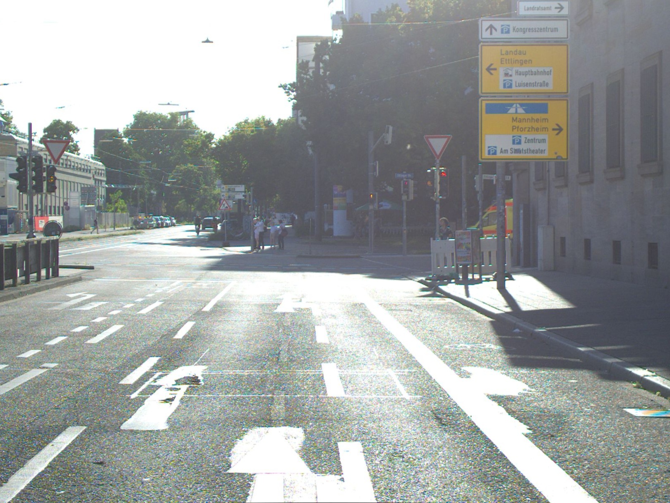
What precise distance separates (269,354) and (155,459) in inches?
287

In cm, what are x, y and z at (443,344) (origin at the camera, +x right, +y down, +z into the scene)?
(135, 115, 1791)

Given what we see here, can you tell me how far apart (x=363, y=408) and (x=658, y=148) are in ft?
63.3

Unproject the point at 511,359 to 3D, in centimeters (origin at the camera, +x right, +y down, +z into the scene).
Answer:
(198, 120, 1608)

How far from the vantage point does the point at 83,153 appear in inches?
1699

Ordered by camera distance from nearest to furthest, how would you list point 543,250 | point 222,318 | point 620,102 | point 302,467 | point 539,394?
point 302,467 → point 539,394 → point 222,318 → point 620,102 → point 543,250

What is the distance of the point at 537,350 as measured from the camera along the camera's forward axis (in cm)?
1742

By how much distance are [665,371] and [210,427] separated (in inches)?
217

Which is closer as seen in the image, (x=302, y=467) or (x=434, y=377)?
(x=302, y=467)

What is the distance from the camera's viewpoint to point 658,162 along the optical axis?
1171 inches

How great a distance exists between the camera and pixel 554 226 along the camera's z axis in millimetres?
41143

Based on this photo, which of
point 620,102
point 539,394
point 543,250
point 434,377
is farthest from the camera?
point 543,250

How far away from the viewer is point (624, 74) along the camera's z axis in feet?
109

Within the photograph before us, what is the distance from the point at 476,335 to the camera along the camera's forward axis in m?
19.6

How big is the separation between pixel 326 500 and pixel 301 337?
1105cm

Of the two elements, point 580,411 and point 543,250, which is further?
point 543,250

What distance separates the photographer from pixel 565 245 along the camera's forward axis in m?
40.9

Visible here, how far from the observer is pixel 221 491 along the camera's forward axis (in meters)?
8.13

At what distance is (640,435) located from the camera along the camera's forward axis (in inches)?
414

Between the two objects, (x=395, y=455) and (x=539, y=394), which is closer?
(x=395, y=455)

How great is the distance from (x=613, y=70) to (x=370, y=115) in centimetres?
4557

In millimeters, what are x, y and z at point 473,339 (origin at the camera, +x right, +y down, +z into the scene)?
(1800, 1138, 18700)

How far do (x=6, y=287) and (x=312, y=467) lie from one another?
21032mm
